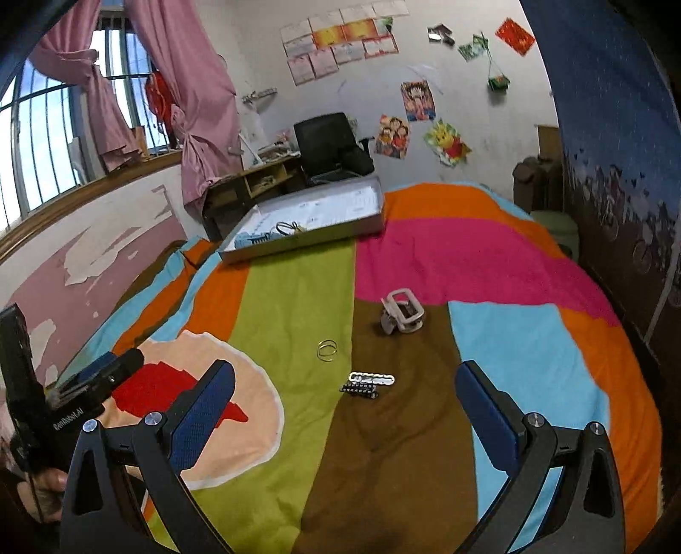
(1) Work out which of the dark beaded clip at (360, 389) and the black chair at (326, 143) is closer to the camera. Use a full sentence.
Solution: Between the dark beaded clip at (360, 389) and the black chair at (326, 143), the one closer to the camera is the dark beaded clip.
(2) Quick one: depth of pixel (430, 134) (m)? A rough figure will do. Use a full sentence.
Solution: From the viewpoint of this photo, pixel (430, 134) is 1.83 m away.
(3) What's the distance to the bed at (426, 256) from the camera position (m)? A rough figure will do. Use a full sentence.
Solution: The camera sees the bed at (426, 256) at a depth of 0.40 m.
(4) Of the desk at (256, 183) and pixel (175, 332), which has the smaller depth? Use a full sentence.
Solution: From the camera's viewpoint, the closer of the desk at (256, 183) and pixel (175, 332) is pixel (175, 332).
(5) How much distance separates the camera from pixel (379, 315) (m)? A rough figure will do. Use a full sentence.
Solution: From the viewpoint of this photo, pixel (379, 315) is 0.37 m away.
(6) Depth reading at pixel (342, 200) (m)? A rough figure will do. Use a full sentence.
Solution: In camera coordinates, pixel (342, 200) has a depth of 0.59 m.
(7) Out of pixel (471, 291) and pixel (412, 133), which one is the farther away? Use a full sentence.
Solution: Comparing pixel (471, 291) with pixel (412, 133), the object at greater depth is pixel (412, 133).
